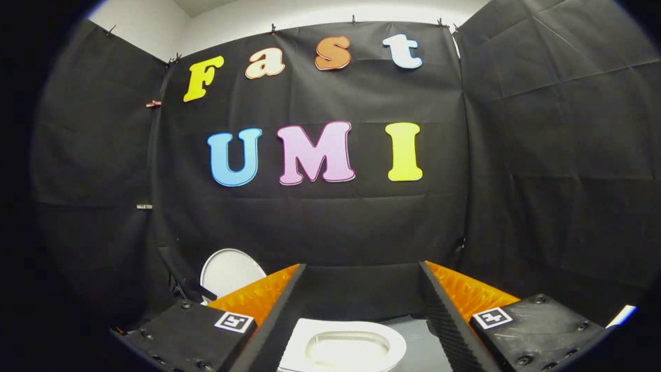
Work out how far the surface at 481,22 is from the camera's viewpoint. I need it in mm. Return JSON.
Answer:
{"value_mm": 584}
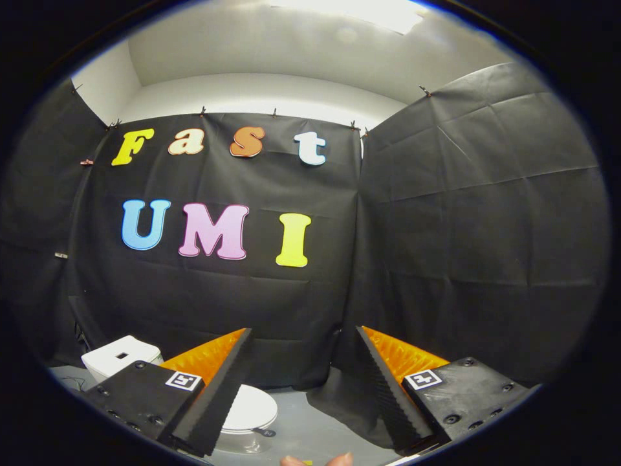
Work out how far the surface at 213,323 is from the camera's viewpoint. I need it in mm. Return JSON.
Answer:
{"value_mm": 927}
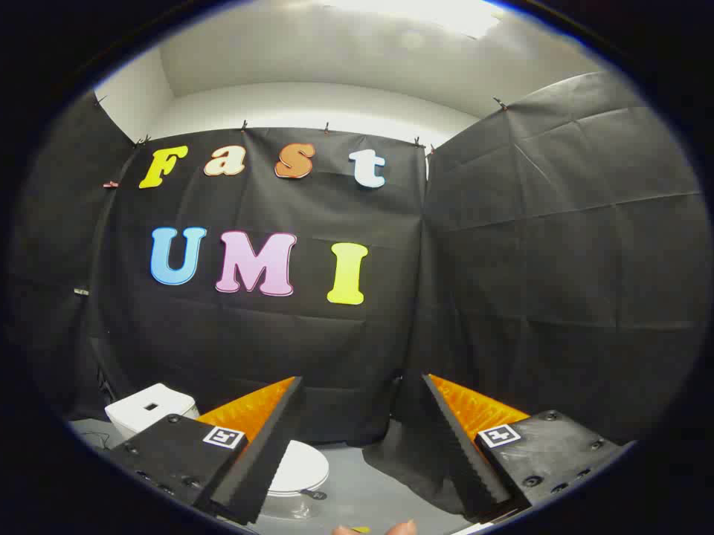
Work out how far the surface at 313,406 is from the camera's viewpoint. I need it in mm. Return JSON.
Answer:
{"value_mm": 984}
